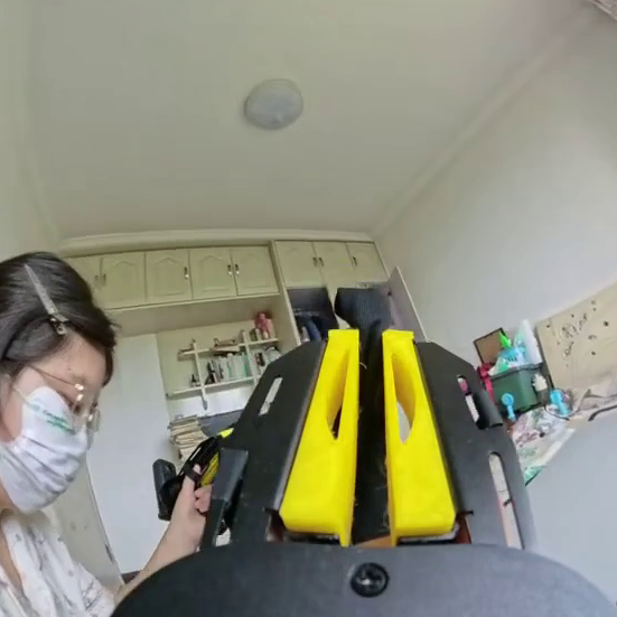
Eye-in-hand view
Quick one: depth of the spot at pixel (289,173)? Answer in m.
5.275 m
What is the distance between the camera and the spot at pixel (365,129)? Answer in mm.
4687 mm
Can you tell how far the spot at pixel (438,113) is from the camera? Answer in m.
4.511 m
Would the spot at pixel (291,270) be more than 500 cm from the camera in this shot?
Yes
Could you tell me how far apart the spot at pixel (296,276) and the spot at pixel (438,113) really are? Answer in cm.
401.3 cm
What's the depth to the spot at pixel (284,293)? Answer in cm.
613.8 cm
